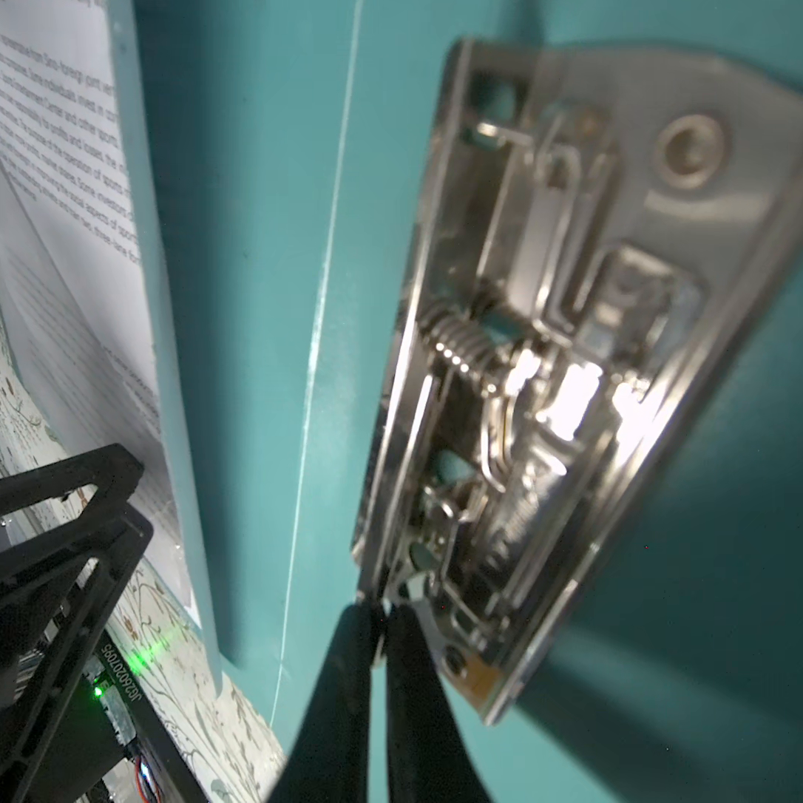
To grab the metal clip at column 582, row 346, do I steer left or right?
Right
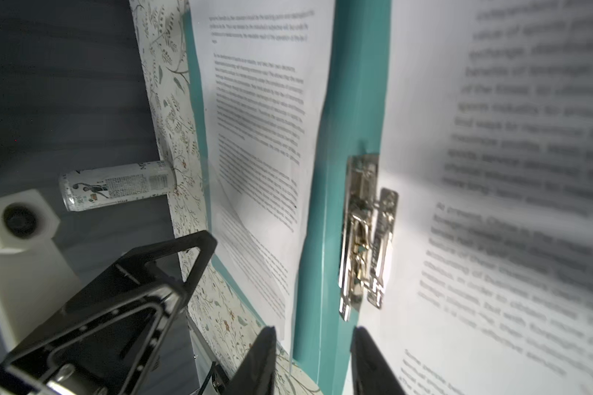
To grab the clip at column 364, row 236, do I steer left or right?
Right
